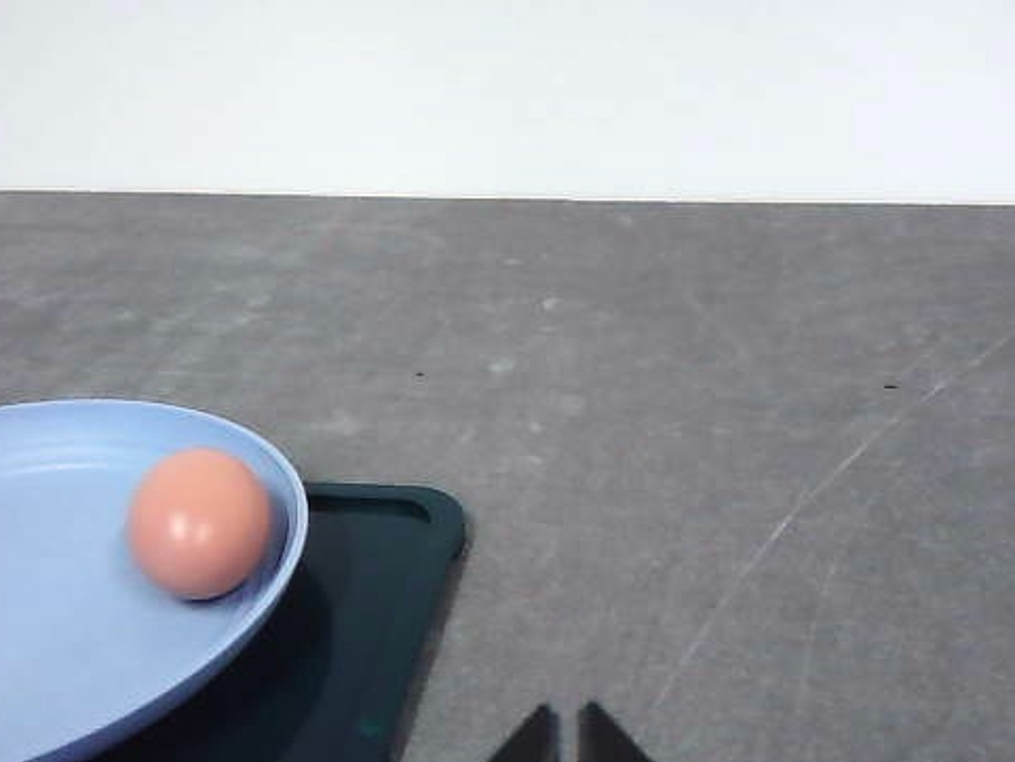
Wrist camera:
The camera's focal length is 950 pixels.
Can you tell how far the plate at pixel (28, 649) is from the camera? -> 294 mm
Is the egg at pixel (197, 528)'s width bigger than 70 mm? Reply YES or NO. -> NO
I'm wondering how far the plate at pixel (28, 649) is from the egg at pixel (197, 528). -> 64 mm
